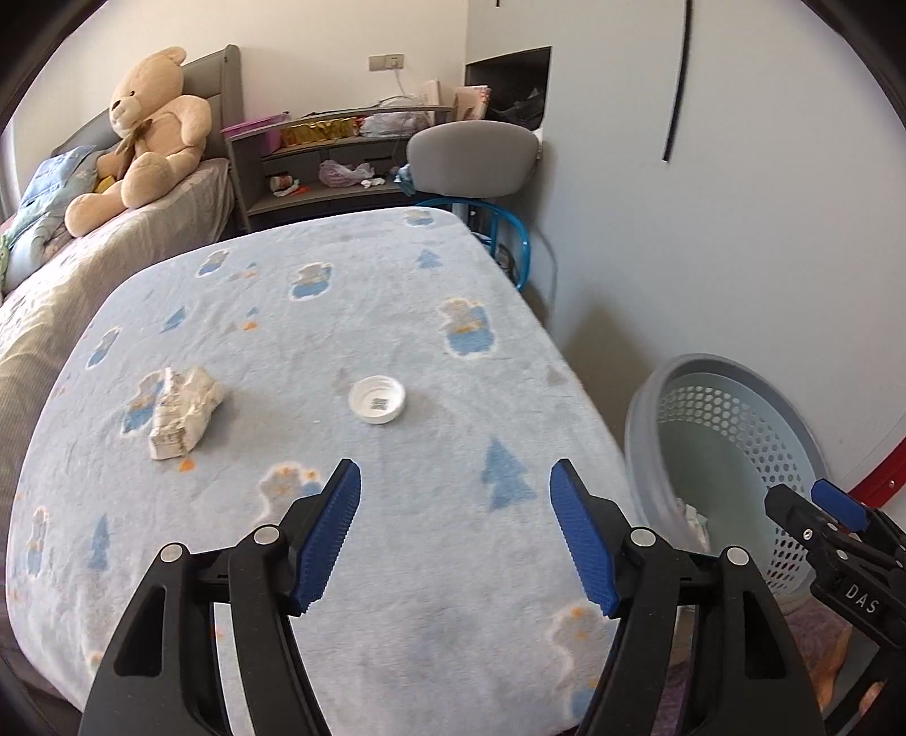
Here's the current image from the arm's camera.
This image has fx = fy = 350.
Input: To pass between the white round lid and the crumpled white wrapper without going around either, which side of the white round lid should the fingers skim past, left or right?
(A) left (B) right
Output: A
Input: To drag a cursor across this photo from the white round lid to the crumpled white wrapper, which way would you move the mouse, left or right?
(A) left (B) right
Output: A
